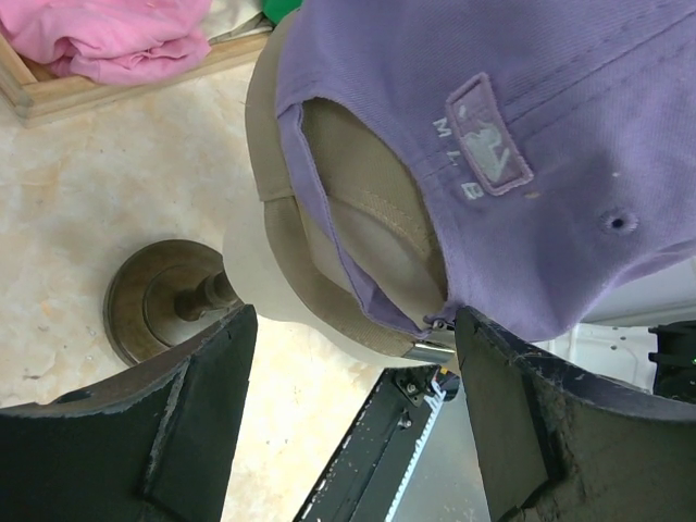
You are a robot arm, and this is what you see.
[request] I want the one farther from the camera, point column 225, row 146 or point column 373, row 218.
[reply] point column 225, row 146
[request] Judging from the image, how far is point column 614, row 396 from point column 225, row 146?
[reply] about 0.571 m
[request] is point column 312, row 37 behind point column 614, row 396 depth-wise
Write 1 for yes and 0 for no.
[reply] 1
[request] Which is the closer of the two, point column 446, row 438 or point column 495, row 262?
[reply] point column 495, row 262
